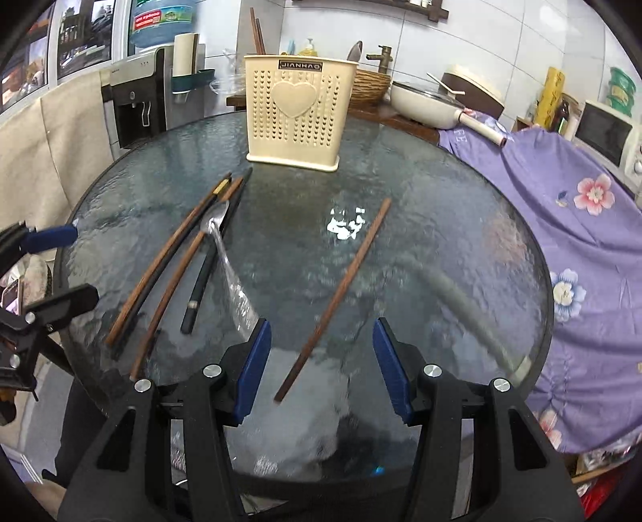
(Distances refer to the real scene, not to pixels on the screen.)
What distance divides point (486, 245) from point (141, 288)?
1.206 ft

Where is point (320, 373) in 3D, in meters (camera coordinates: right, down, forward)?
(0.000, 0.070, 0.141)

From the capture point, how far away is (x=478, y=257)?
0.242 metres

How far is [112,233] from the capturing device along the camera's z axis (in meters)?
0.199

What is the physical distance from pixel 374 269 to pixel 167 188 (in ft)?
0.889

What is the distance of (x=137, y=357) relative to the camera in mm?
121

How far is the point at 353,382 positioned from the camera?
0.455 ft

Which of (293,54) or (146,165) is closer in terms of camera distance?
(146,165)

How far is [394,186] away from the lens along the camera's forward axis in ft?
1.075

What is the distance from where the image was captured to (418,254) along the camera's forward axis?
0.756 ft

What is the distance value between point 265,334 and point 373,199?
23.0 centimetres

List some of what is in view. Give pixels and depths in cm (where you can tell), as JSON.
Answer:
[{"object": "purple floral cloth", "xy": [569, 225]}, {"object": "cream perforated utensil holder", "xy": [299, 116], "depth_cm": 27.7}, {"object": "single brown chopstick", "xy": [337, 297], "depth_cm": 18.4}, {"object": "pan", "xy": [425, 104], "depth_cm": 63.5}]

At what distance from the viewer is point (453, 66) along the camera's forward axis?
27.09 inches

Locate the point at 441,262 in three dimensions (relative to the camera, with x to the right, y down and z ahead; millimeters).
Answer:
(122, 4, 227)

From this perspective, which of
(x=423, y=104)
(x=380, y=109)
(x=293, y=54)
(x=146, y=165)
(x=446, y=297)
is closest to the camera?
(x=446, y=297)

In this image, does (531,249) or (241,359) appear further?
(531,249)

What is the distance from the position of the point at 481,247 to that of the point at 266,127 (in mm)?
319

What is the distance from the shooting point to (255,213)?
0.801 ft
